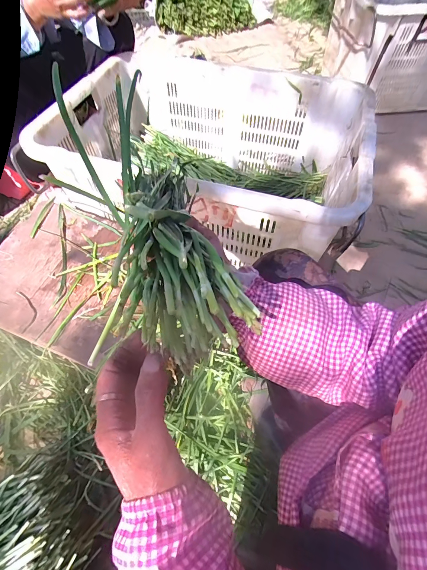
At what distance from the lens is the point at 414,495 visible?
14.6 centimetres

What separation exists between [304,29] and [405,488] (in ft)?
6.392

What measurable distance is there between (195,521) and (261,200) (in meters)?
0.416

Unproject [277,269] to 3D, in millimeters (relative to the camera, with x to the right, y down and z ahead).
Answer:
(88, -21, 384)

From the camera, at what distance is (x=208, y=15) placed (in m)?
1.238

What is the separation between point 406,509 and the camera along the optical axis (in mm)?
151

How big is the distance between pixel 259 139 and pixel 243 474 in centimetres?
84.6

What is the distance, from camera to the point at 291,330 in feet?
0.992

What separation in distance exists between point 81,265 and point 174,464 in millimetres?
488

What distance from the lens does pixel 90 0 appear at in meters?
0.584

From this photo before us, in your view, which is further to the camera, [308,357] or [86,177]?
[86,177]

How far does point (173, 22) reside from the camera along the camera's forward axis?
4.174 feet

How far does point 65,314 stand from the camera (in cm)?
52.8

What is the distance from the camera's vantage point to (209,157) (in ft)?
2.897

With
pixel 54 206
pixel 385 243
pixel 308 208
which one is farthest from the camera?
pixel 385 243

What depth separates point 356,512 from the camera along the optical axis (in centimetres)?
22.3

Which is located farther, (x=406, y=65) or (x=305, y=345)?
(x=406, y=65)

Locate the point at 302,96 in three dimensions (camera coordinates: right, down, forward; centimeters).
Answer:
(22.0, -46.5, 69.0)

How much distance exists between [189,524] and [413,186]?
126.9 centimetres

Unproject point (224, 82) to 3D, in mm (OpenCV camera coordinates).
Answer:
(26, -502, 695)

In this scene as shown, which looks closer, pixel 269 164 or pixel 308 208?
pixel 308 208

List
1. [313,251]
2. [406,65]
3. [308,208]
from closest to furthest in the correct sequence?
1. [308,208]
2. [313,251]
3. [406,65]

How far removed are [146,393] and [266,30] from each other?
5.911 ft
